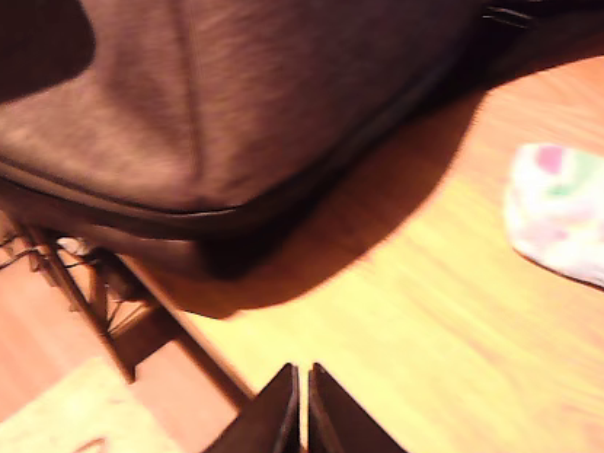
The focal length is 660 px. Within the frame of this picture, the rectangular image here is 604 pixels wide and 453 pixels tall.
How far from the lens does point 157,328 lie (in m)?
1.18

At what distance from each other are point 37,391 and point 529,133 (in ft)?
3.32

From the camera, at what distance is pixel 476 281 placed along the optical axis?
1.159ft

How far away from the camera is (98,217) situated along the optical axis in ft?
1.06

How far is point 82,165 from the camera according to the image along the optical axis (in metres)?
0.30

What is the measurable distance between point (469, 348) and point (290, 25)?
0.18m

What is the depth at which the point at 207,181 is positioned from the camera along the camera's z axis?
0.29 meters

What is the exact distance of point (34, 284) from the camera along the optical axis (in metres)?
1.31

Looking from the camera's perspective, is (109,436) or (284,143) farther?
(109,436)

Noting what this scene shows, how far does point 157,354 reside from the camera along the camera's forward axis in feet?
3.89

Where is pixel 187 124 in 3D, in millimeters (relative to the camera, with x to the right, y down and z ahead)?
(-51, -45, 290)

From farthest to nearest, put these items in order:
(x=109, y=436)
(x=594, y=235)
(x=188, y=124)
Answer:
(x=109, y=436) → (x=594, y=235) → (x=188, y=124)

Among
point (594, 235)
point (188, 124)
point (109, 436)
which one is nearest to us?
point (188, 124)

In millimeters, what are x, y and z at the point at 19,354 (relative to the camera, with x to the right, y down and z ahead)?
(-520, 236, 1203)

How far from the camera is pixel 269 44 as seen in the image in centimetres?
28.7

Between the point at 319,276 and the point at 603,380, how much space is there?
0.489 feet

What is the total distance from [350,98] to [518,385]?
15.8 cm

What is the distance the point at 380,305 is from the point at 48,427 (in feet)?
3.07

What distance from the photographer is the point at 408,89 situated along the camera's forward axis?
0.35 m

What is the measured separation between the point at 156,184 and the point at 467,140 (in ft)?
0.72

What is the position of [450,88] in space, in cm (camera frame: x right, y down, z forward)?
(10.1, -9.4, 45.6)

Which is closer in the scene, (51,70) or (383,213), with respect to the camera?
(51,70)
